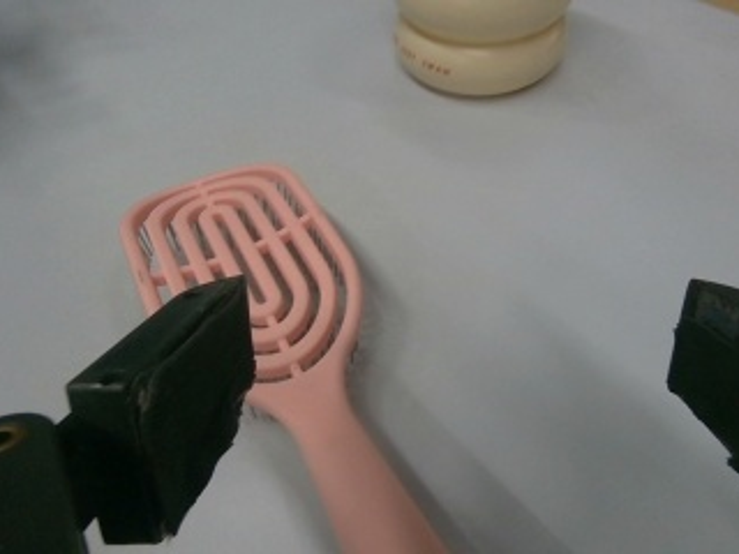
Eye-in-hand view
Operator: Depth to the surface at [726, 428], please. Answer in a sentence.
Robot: The surface at [726, 428] sits 2.9 inches from the camera.
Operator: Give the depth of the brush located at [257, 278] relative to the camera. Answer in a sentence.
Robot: Along the camera's viewing axis, the brush located at [257, 278] is 7.4 inches out.
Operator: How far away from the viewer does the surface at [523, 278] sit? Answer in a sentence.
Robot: Measured from the camera, the surface at [523, 278] is 8.3 inches away.
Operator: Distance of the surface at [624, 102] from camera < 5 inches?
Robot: No.
